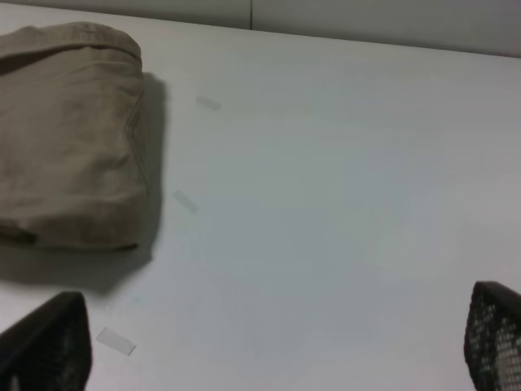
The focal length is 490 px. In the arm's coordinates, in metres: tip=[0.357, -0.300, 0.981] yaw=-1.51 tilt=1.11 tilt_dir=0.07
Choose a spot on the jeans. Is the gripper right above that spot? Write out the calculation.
Jeans: pixel (69, 138)
Spot straight below the gripper: below the image
Gap right in the image ≈ -0.168 m
Gap up in the image ≈ 0.258 m
Image right, in the arm's axes = (cos(yaw), sin(yaw)) = (cos(-1.51), sin(-1.51)) = (0.061, -0.998)
Image up, in the arm's axes = (-sin(yaw), cos(yaw)) = (0.998, 0.061)
Move = gap right * image right + gap up * image up = -0.168 * (0.061, -0.998) + 0.258 * (0.998, 0.061) = (0.247, 0.183) m
Goal = tip + move = (0.357, -0.300) + (0.247, 0.183) = (0.604, -0.117) m
Distance to move = sqrt(0.247^2 + 0.183^2) = 0.307 m
Lined up (within 0.02 m)? 0.307 >= 0.02, so no
